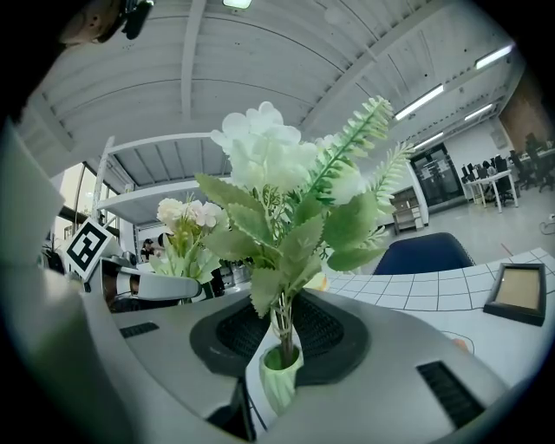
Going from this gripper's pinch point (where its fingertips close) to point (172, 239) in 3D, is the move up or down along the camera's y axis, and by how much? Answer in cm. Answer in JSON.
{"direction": "up", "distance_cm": 2.9}

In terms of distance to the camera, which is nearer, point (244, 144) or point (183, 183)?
point (244, 144)

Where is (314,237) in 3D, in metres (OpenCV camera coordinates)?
(0.021, 0.009, 0.077)

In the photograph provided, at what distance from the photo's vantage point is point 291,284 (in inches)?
3.27

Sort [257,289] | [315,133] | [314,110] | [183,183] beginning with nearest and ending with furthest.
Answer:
1. [257,289]
2. [183,183]
3. [314,110]
4. [315,133]

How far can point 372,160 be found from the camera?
324.9 cm

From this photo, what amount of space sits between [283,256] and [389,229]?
4997 mm

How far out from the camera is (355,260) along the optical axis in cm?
9.0

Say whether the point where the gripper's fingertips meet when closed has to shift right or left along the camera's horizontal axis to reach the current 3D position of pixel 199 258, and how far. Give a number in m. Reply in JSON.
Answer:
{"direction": "left", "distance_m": 0.109}

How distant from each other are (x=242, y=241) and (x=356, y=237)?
0.08m

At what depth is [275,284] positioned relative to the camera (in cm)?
7.7

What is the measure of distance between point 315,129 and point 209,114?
1933 mm

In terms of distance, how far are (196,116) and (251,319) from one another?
2.20 meters

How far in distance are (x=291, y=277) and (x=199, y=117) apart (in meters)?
2.19

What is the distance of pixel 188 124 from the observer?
131.5cm

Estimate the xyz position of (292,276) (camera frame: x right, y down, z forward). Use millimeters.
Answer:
(9, 36, 83)

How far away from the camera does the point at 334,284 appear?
0.44m

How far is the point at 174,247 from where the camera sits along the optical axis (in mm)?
153

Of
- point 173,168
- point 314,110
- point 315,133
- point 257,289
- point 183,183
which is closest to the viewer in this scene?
point 257,289

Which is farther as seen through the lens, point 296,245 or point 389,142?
point 389,142

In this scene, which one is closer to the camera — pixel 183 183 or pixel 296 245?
pixel 296 245

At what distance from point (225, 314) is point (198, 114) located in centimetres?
218.1

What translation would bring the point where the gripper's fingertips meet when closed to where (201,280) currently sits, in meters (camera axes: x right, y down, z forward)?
(-0.109, 0.034, 0.063)

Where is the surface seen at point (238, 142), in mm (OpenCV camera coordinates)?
(-31, -61, 88)

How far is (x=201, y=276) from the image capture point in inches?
6.71

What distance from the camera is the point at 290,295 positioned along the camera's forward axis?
8.4 centimetres

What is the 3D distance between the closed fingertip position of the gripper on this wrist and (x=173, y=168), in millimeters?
1452
